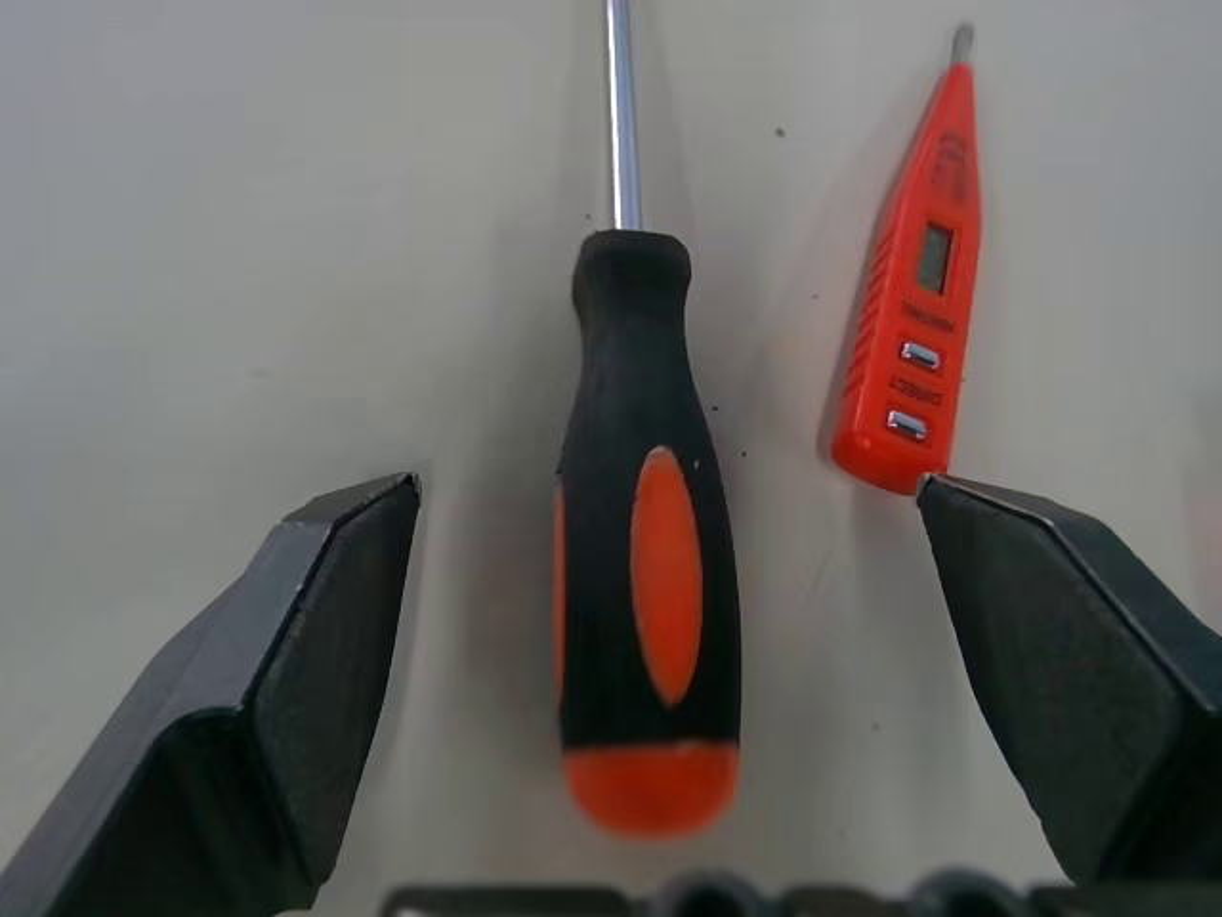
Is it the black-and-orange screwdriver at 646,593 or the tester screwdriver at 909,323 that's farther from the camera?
tester screwdriver
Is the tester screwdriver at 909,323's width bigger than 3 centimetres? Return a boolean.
False
